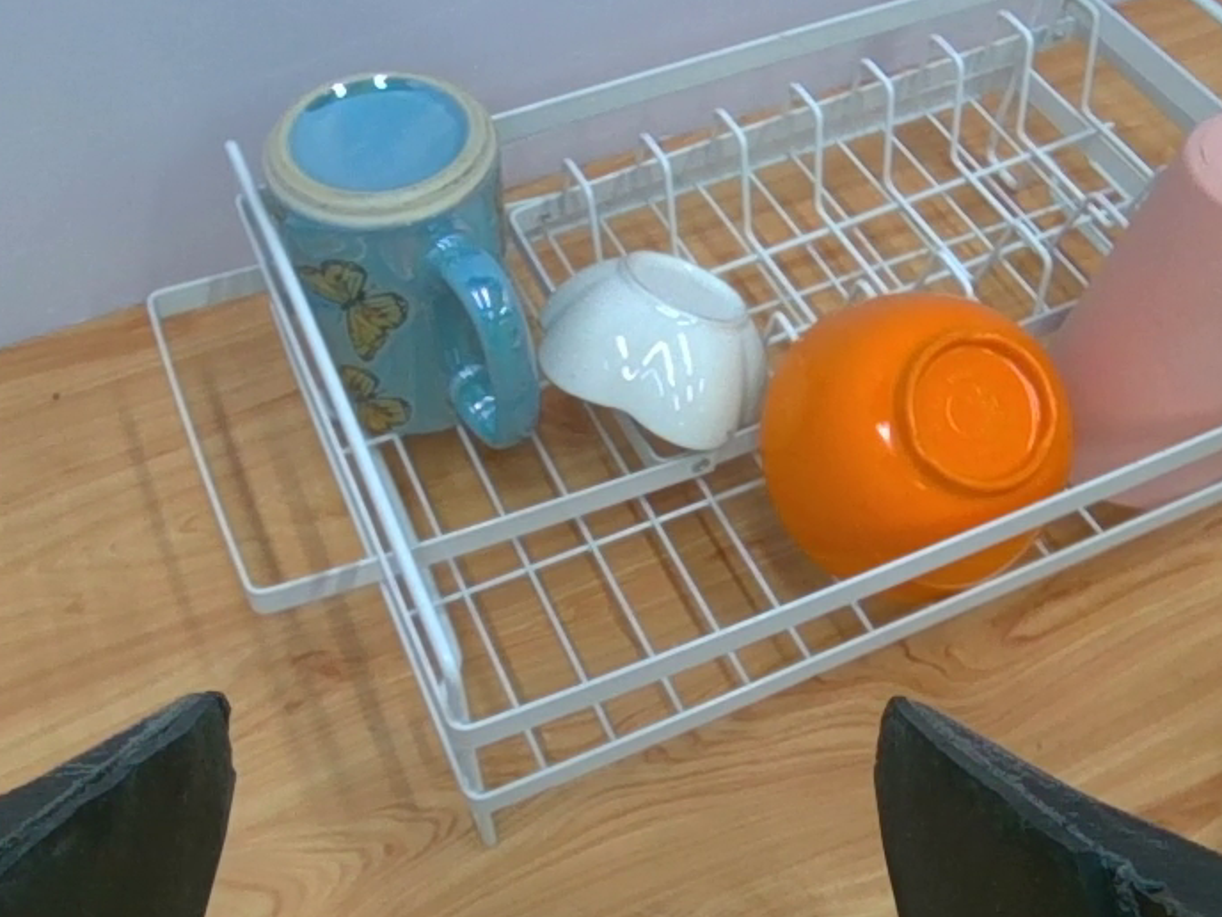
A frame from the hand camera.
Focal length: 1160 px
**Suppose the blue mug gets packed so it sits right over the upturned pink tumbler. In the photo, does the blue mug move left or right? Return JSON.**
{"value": "right"}

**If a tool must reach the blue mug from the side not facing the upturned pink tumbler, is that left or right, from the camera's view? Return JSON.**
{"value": "left"}

